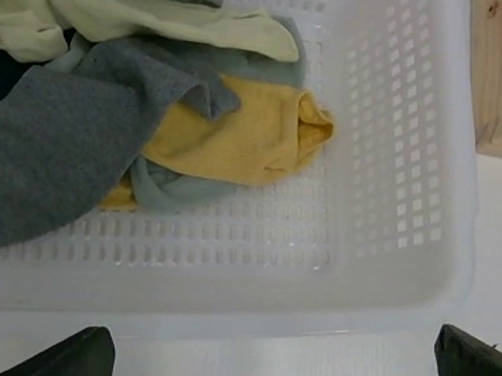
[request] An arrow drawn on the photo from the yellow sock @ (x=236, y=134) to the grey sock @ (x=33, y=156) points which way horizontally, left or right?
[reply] Left.
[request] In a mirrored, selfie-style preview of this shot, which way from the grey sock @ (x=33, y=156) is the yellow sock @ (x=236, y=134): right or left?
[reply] Left.
